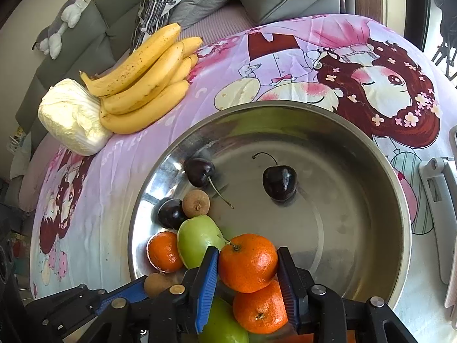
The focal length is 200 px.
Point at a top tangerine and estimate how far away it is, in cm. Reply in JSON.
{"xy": [247, 263], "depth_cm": 10.3}
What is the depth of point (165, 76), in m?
0.230
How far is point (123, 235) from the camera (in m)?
0.210
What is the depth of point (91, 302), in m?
0.103
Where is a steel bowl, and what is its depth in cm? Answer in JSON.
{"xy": [364, 178], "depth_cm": 13.1}
